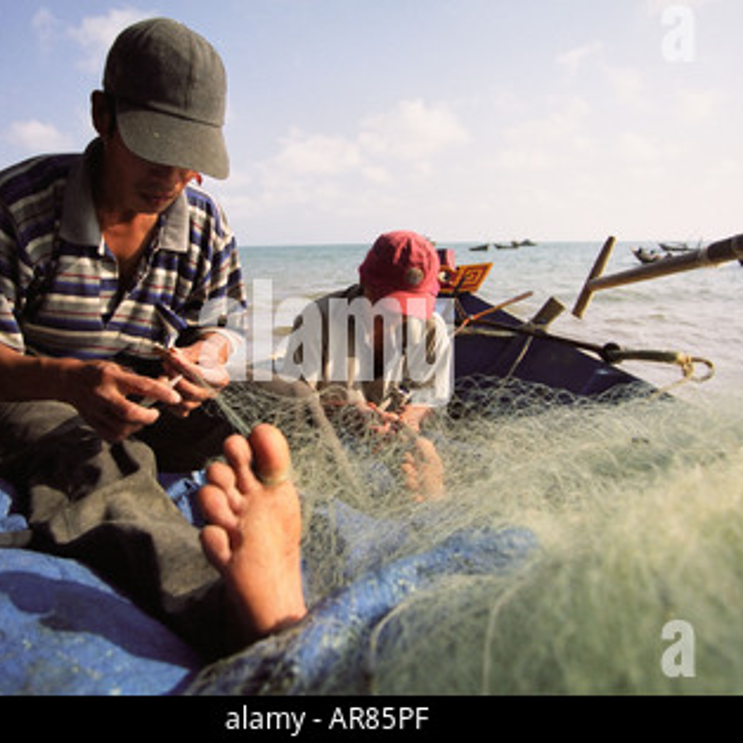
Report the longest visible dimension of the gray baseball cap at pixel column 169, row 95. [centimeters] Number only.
25.0
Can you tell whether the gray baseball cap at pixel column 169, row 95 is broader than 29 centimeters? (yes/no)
No.
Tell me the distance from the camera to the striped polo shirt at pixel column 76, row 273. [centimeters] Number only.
108.7
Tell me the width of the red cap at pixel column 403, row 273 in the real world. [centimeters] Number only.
18.1
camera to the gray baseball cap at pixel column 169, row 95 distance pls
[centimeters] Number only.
96.9
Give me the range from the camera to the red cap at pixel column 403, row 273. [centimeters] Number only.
157.7
